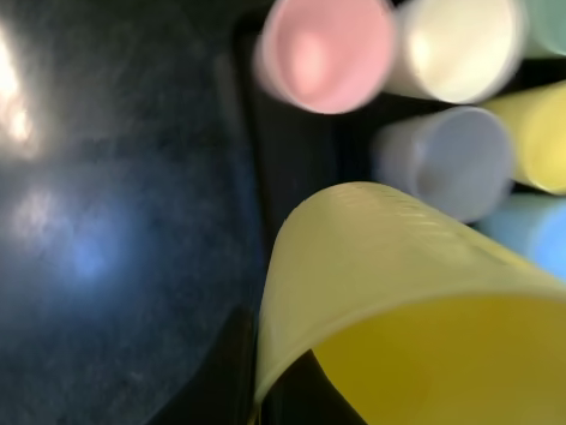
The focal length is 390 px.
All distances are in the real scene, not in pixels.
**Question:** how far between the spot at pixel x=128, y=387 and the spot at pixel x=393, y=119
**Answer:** The vector from the spot at pixel x=128, y=387 to the spot at pixel x=393, y=119 has a length of 31.8 cm.

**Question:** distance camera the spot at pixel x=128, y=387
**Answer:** The camera sees the spot at pixel x=128, y=387 at a depth of 32.1 cm.

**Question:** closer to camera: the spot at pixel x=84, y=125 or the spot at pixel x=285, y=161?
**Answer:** Between the spot at pixel x=84, y=125 and the spot at pixel x=285, y=161, the lens is nearest to the spot at pixel x=84, y=125.

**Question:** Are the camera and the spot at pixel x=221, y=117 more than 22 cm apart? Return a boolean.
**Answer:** true

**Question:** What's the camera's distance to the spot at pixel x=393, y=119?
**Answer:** The spot at pixel x=393, y=119 appears at a camera distance of 33.1 cm.

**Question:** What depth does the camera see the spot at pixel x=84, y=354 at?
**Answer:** Relative to the camera, the spot at pixel x=84, y=354 sits at a depth of 30.3 cm.

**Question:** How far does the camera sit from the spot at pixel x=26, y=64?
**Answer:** The depth of the spot at pixel x=26, y=64 is 25.0 cm.

